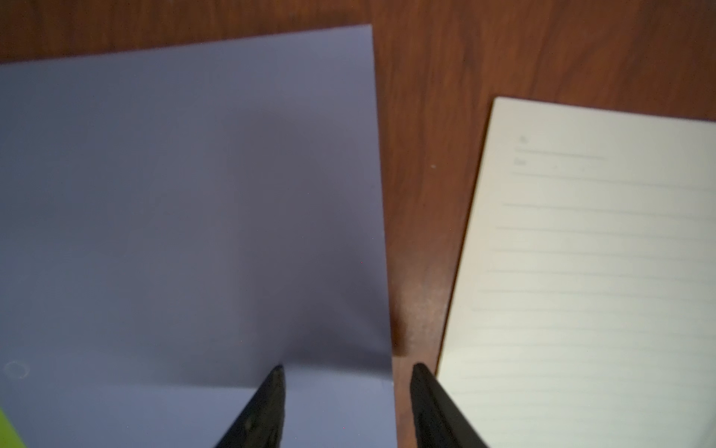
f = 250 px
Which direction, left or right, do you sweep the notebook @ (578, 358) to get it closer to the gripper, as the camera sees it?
left
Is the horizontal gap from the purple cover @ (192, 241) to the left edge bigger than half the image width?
no
